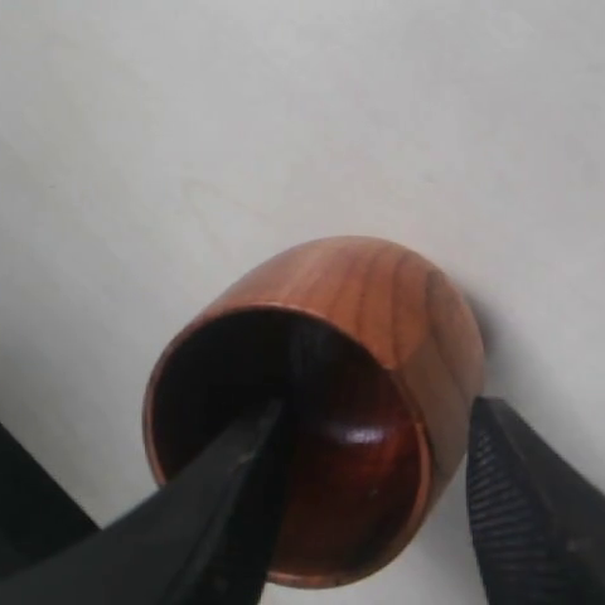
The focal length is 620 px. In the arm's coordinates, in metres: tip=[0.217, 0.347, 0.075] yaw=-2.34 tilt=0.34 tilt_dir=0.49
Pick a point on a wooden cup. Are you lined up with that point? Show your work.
Wooden cup: at (366, 315)
Where the gripper would land: (460, 315)
Gap right in the image ≈ -0.006 m
Gap up in the image ≈ 0.022 m
Image right, in the arm's axes = (cos(yaw), sin(yaw)) = (cos(-2.34), sin(-2.34)) = (-0.696, -0.718)
Image up, in the arm's axes = (-sin(yaw), cos(yaw)) = (0.718, -0.696)
Move = gap right × image right + gap up × image up = -0.006 × (-0.696, -0.718) + 0.022 × (0.718, -0.696) = (0.020, -0.011) m
Goal = tip + move = (0.217, 0.347) + (0.020, -0.011) = (0.237, 0.336) m
Distance to move = √(0.020² + (-0.011)²) = 0.023 m
Lined up (within 0.02 m)? 0.023 ≥ 0.02, so no
